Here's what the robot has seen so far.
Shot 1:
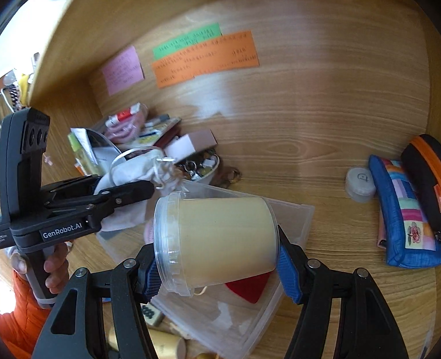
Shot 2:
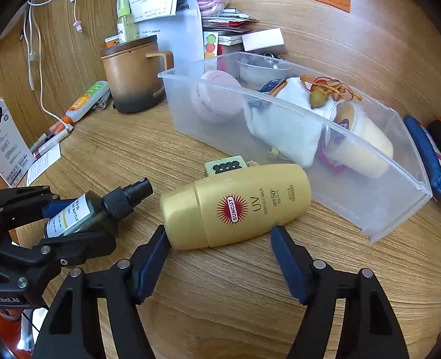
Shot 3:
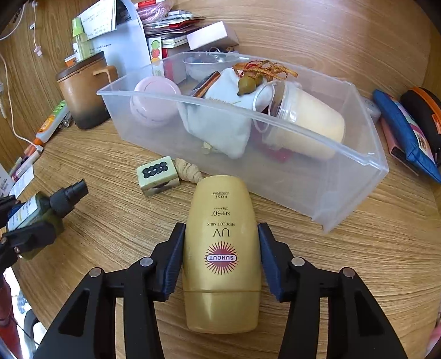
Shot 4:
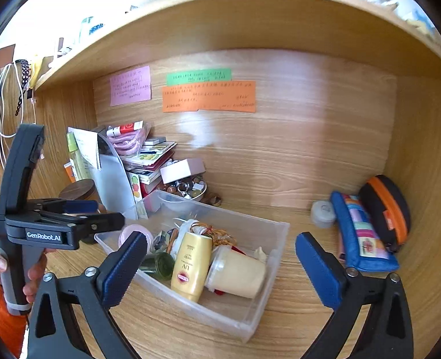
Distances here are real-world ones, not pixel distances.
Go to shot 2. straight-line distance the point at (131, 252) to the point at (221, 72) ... 20.1 cm
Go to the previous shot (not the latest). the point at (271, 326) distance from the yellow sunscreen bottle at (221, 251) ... 6.4 cm
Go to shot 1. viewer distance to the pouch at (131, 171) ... 14.9 cm
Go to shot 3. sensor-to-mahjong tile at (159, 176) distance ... 14.0 cm
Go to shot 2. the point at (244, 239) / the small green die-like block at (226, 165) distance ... 6.2 cm
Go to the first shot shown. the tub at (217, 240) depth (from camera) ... 8.7 cm
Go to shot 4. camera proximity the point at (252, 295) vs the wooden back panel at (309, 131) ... the point at (252, 295)
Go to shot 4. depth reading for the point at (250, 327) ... 11.6 cm
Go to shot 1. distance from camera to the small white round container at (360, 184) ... 22.9 cm
